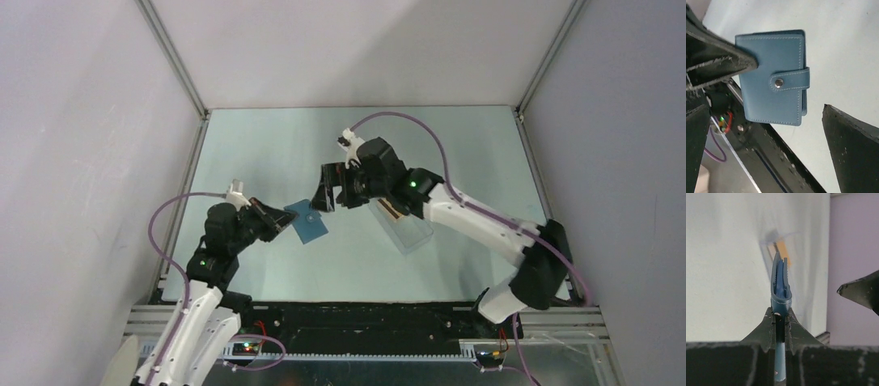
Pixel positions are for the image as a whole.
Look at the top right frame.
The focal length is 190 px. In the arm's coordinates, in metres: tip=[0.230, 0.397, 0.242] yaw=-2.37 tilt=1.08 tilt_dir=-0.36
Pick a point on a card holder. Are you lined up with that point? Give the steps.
Card holder: at (772, 68)
Where the gripper would land if it went straight down: (850, 100)
Error right in the picture ≈ -0.038 m
Error up in the picture ≈ 0.040 m
Picture right, in the arm's axes = (cos(yaw), sin(yaw)) = (cos(-2.37), sin(-2.37)) = (-0.717, -0.697)
Picture up, in the arm's axes = (-sin(yaw), cos(yaw)) = (0.697, -0.717)
Move = error right × picture right + error up × picture up = -0.038 × (-0.717, -0.697) + 0.040 × (0.697, -0.717) = (0.055, -0.002) m
Target = tip + move = (0.230, 0.397) + (0.055, -0.002) = (0.285, 0.395) m
Length of the move = √(0.055² + (-0.002)²) = 0.055 m
Lined up (within 0.02 m)? 0.055 ≥ 0.02, so no
